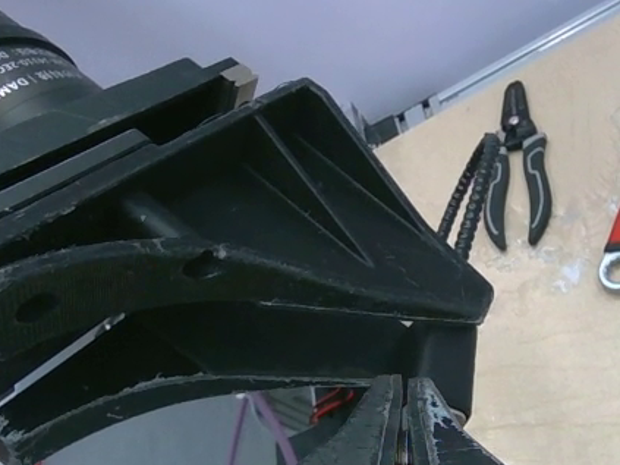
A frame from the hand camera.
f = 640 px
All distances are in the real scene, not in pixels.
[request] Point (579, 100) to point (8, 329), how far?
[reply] 0.516 m
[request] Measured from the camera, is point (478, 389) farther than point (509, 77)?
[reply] no
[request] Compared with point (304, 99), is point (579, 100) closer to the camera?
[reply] no
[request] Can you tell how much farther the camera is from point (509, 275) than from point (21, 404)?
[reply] 0.325 m
